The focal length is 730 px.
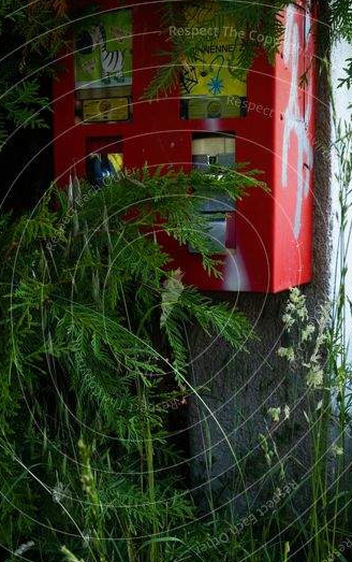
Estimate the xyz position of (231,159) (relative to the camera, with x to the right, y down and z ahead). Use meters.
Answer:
(0.15, -0.32, 1.99)

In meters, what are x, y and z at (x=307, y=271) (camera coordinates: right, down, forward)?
(0.40, -0.03, 2.22)

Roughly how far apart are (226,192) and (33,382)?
0.69 m

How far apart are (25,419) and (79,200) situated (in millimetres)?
554

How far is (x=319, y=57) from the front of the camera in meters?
2.15

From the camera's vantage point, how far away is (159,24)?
6.69 ft

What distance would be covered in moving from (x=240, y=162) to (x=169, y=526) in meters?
0.96

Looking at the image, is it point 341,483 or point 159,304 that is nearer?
point 159,304

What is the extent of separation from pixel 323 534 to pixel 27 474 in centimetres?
72

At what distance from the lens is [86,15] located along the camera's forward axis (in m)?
2.06

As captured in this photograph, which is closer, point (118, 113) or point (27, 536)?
point (27, 536)

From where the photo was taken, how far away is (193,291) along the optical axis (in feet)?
6.31

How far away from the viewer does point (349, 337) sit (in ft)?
7.96

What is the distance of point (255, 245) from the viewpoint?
77.1 inches

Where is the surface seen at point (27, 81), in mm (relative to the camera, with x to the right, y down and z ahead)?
(-401, -537, 2014)

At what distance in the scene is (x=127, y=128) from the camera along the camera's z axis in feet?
6.80

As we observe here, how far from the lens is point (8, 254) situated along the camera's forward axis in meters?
1.69

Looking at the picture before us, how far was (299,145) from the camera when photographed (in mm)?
2117

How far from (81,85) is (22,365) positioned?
90cm

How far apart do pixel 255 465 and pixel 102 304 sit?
0.86 meters

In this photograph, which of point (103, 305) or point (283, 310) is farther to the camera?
point (283, 310)
